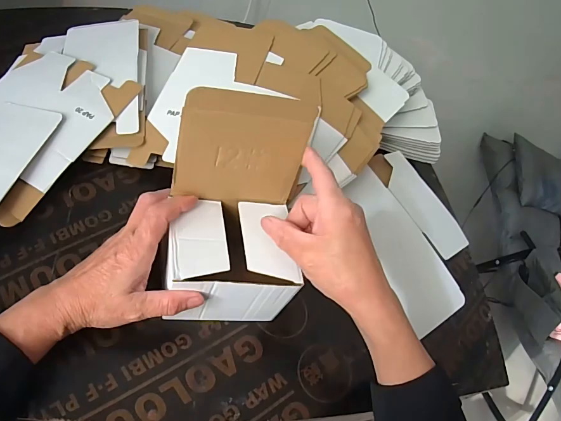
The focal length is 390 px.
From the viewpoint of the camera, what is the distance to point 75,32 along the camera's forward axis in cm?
49.8

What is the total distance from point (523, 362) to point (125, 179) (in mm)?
1956

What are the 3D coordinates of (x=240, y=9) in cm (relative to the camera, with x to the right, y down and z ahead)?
(-8.1, -54.9, 95.7)

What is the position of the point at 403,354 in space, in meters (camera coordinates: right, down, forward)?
(0.105, 0.112, 0.295)

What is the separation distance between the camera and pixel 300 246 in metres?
0.32

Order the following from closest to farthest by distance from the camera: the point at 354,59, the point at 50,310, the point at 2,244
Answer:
the point at 50,310, the point at 2,244, the point at 354,59

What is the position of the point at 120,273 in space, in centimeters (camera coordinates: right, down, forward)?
(-12.4, 4.7, 28.2)

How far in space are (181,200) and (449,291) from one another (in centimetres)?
35.4

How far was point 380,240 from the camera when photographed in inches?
19.55

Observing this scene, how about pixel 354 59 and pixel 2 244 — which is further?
pixel 354 59

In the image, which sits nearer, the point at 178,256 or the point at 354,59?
the point at 178,256

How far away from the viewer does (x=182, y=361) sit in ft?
1.08

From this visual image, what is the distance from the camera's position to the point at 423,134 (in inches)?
24.69

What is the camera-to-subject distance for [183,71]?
481mm

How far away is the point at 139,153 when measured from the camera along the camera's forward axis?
43.8 centimetres

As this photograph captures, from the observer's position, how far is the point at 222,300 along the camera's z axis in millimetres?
337

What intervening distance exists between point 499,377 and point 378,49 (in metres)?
0.51

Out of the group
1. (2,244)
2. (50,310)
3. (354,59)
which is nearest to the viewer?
(50,310)

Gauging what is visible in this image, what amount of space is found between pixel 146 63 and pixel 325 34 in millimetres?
264

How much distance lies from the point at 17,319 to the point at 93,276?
73mm

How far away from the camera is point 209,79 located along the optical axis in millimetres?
476

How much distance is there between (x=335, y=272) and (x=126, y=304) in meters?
0.17
